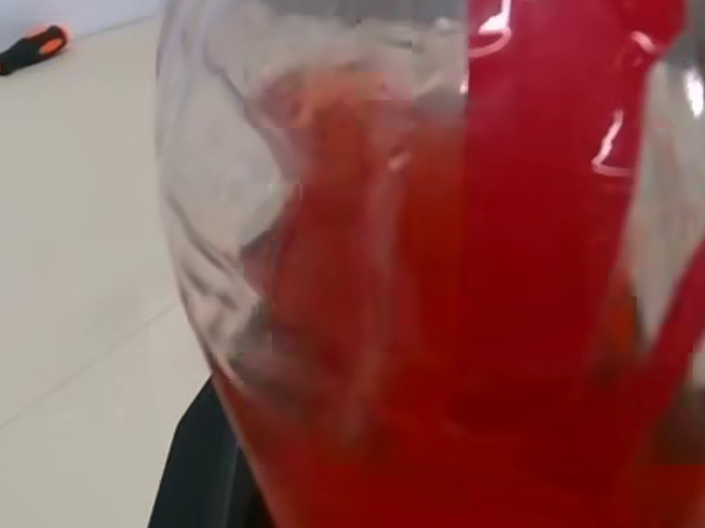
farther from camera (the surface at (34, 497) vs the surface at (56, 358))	the surface at (56, 358)
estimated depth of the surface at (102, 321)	32.8 cm
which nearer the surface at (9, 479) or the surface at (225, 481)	the surface at (225, 481)
